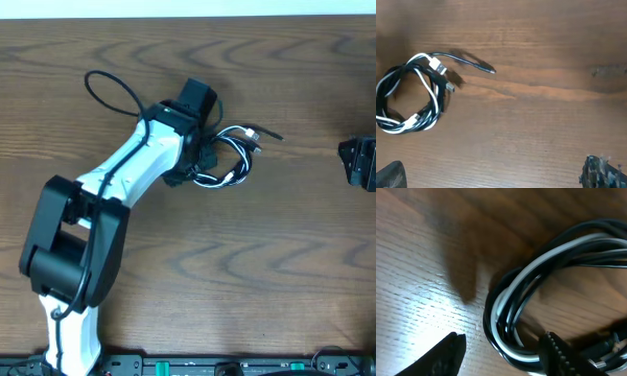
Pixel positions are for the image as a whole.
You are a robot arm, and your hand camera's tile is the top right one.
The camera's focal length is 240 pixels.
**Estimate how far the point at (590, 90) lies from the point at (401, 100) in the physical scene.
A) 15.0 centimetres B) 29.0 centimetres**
B

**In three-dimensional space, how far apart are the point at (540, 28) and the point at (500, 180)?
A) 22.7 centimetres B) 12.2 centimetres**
A

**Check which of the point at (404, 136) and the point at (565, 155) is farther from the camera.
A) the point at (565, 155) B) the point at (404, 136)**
B

